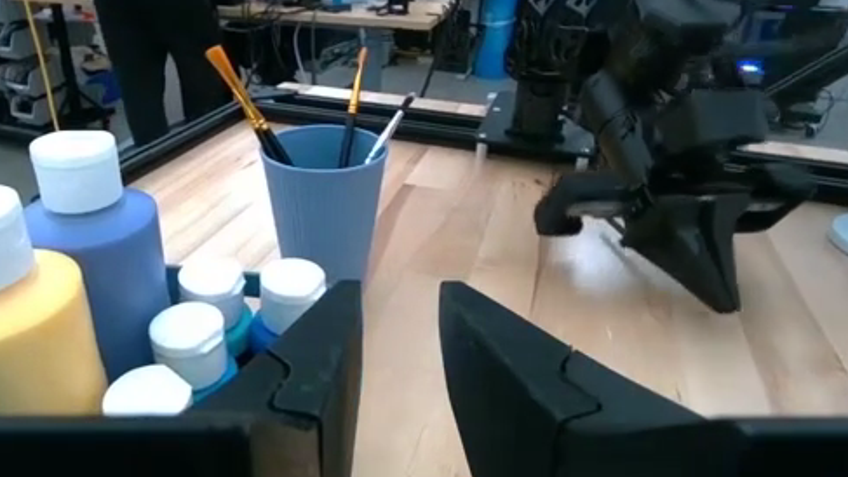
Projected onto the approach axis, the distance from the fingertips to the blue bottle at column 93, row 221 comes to 8.7 centimetres.
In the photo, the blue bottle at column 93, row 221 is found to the left of the gripper.
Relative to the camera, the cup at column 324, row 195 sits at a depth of 34.7 centimetres.
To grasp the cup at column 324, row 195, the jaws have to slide left.
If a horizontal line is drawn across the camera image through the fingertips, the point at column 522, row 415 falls below it.
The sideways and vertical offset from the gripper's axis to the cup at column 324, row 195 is 2.7 centimetres left and 5.4 centimetres down.
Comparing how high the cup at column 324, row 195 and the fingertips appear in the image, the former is higher.
